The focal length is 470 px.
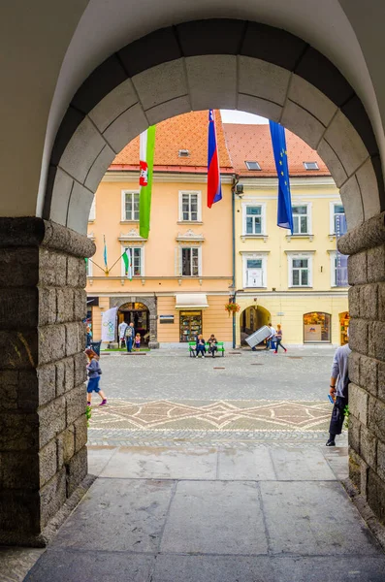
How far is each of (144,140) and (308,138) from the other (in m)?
7.64

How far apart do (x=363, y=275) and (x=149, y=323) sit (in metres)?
22.5

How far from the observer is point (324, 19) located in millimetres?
3703

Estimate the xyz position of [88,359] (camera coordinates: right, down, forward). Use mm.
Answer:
(-2236, 1473, 10078)

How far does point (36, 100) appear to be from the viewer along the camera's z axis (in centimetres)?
376

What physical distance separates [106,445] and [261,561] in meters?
3.63

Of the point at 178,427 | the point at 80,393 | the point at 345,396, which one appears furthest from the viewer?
the point at 178,427

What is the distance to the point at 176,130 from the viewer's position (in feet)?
92.7

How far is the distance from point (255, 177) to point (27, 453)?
2441cm

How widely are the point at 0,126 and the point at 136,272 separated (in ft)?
74.7

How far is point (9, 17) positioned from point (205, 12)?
5.53ft

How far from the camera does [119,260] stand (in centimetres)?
2636

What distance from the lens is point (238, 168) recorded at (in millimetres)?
27422

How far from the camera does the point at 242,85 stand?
4863 millimetres

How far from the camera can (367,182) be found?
14.2 feet

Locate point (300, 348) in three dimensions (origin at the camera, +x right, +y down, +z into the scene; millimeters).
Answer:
(5942, 3185, 25812)

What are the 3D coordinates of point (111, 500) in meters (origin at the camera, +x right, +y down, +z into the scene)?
(-0.82, 2.11, 4.72)

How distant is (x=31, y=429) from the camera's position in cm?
390

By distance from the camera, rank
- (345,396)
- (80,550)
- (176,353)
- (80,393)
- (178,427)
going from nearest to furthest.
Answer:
(80,550)
(80,393)
(345,396)
(178,427)
(176,353)

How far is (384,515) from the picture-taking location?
392 cm

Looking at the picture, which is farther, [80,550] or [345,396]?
[345,396]

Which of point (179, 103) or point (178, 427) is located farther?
point (178, 427)

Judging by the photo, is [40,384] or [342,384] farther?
[342,384]
